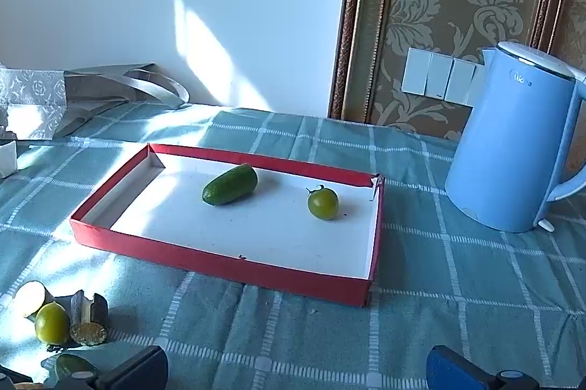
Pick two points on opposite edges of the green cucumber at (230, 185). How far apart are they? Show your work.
True size ≈ 7.0 cm
Endpoints: (202, 200), (256, 173)
Size in the image = sqrt((256 - 202)^2 + (200 - 173)^2) = 60 px
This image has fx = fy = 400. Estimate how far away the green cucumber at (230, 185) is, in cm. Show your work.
Distance = focal length * true size / size in the image = 400 * 7.0 / 60 = 46.7 cm
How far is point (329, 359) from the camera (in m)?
0.323
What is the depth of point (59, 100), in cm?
54.1
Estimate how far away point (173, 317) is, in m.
0.337
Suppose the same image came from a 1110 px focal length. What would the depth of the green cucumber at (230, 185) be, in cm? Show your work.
Distance = focal length * true size / size in the image = 1110 * 7.0 / 60 = 129.5 cm
